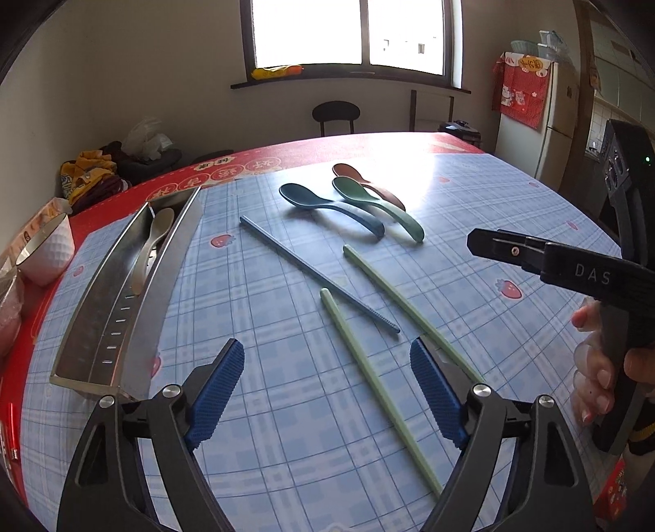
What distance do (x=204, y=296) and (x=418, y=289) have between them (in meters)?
0.18

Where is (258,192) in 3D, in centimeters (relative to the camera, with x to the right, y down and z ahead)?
(-9.9, -11.8, 35.2)

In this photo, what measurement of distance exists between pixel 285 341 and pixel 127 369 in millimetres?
114

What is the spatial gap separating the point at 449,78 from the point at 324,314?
6.549 ft

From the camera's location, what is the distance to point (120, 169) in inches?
26.76

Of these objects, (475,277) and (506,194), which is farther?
(506,194)

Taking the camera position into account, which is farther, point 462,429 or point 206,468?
point 206,468

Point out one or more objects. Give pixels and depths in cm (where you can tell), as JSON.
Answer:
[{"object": "steel utensil tray", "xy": [123, 287], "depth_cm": 21.7}, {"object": "green spoon", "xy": [386, 206], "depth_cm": 26.6}, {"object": "white bowl", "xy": [47, 254]}, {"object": "chair", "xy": [336, 117], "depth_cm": 111.3}, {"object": "red table", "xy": [287, 158], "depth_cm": 47.1}, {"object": "beige spoon", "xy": [154, 242], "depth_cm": 25.1}]

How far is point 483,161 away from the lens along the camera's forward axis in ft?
1.55

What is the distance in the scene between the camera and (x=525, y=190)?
36.3 cm

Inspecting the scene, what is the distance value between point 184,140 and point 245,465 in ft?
4.38

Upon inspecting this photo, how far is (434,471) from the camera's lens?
99 millimetres

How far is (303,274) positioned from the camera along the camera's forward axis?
0.22 metres

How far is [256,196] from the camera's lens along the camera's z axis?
34.5 cm

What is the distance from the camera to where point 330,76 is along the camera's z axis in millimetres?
1020

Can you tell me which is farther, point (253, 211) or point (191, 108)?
point (191, 108)

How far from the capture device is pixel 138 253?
259 millimetres

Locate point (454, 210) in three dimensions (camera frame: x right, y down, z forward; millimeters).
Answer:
(171, -83, 297)
